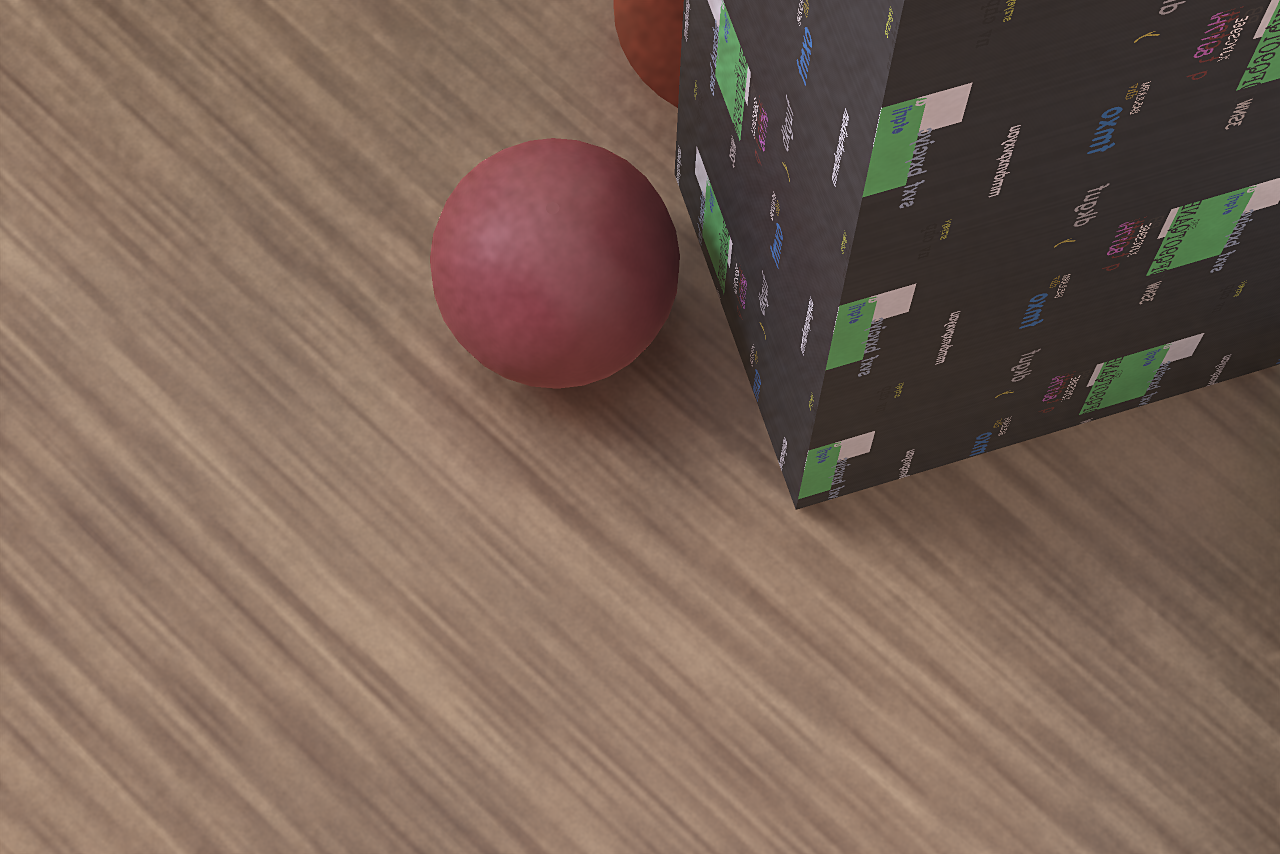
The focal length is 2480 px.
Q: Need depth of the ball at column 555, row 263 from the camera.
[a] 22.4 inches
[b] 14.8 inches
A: [b]
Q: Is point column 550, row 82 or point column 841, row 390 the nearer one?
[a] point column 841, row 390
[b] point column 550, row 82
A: [a]
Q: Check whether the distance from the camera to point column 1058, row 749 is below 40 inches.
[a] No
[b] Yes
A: [b]
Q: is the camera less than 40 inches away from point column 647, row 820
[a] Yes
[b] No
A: [a]
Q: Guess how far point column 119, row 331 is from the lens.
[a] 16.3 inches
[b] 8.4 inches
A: [a]
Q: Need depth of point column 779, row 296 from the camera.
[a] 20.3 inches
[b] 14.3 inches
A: [b]
